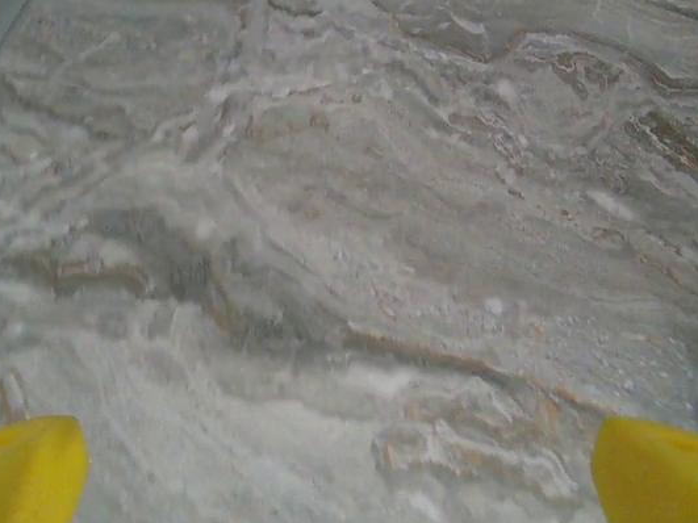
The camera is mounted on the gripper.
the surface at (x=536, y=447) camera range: 27 cm
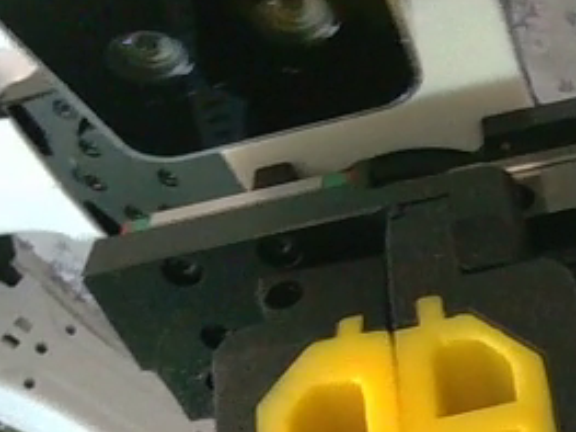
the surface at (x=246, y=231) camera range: 14 cm
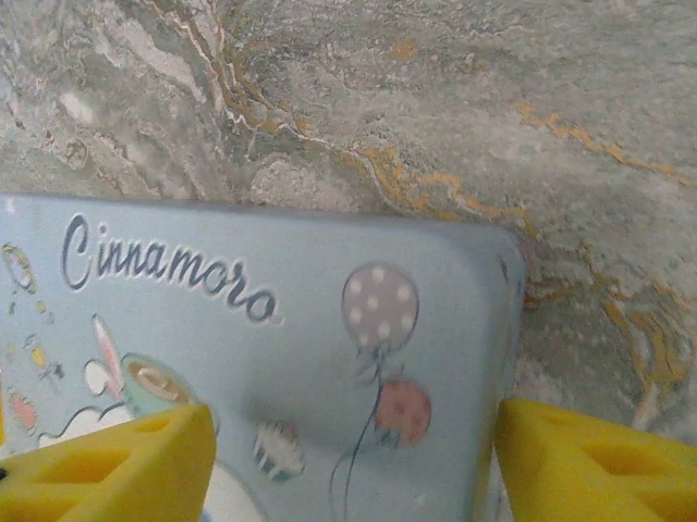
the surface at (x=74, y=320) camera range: 13 cm
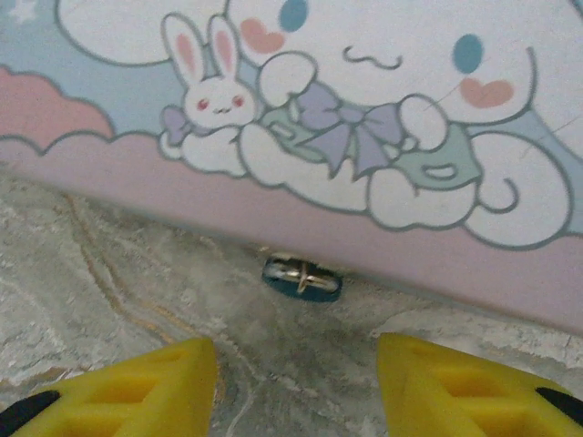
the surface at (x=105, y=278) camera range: 14 cm
